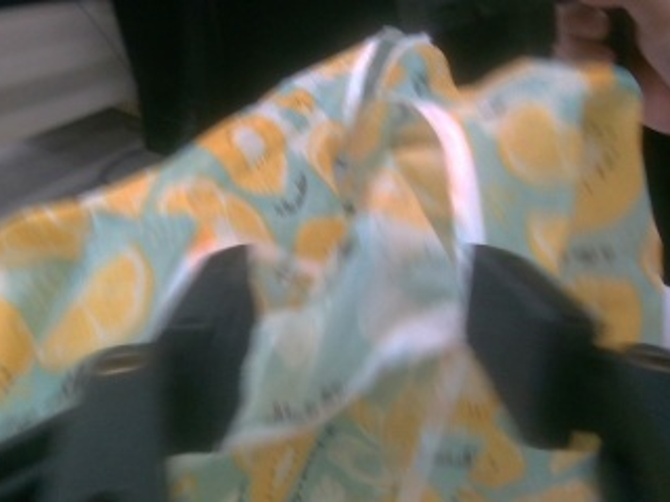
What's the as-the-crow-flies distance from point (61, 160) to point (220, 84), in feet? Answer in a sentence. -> I'd say 2.4 ft.
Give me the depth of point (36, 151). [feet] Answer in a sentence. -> Point (36, 151) sits about 5.6 ft away.
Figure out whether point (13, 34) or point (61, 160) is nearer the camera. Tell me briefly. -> Going with point (13, 34).
